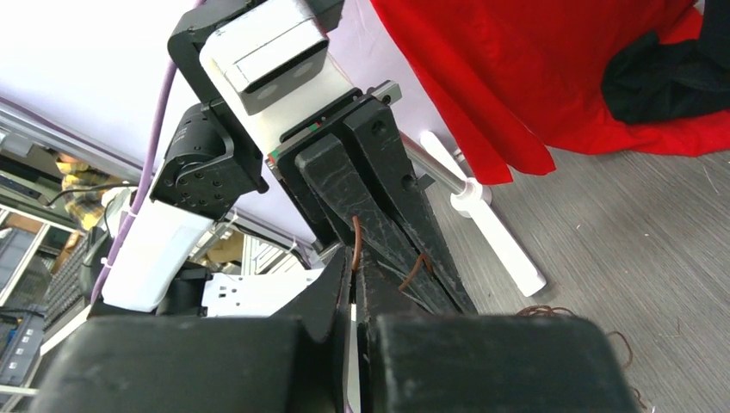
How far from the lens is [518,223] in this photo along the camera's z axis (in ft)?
1.68

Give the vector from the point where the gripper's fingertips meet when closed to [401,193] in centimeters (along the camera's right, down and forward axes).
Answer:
(2.4, -2.7, 3.9)

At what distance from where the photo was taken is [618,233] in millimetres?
417

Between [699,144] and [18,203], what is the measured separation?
13.802ft

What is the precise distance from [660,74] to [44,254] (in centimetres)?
407.9

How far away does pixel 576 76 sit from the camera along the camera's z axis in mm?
419

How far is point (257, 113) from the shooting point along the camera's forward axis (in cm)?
17.2

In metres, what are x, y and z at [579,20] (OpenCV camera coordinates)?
(0.225, -0.196, 0.378)

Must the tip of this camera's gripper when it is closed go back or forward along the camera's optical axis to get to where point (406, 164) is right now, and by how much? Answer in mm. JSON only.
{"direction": "forward", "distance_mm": 39}

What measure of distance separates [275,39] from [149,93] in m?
0.49

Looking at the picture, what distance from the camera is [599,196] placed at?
44.9 cm

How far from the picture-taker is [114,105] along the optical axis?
0.53m

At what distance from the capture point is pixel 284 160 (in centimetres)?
17.4

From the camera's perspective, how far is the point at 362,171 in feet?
0.62

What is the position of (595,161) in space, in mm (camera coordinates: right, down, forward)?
(300, -64, 472)

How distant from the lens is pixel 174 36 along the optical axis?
0.21 metres

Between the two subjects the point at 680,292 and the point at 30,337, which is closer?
the point at 680,292

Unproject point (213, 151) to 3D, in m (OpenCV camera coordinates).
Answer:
(-0.104, -0.042, 0.262)

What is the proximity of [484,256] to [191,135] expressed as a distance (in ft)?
1.36

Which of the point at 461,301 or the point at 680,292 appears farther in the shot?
the point at 680,292

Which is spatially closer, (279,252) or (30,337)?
(279,252)

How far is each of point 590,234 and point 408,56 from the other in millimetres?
312

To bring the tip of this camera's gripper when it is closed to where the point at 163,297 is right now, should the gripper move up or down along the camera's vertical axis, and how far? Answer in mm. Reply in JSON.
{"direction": "down", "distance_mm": 72}

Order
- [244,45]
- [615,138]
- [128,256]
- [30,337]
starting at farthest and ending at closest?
[30,337], [615,138], [128,256], [244,45]

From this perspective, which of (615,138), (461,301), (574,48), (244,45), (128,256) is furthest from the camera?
(615,138)

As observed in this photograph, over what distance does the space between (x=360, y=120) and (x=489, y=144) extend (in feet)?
0.74

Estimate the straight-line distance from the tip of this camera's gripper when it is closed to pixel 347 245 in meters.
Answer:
0.05
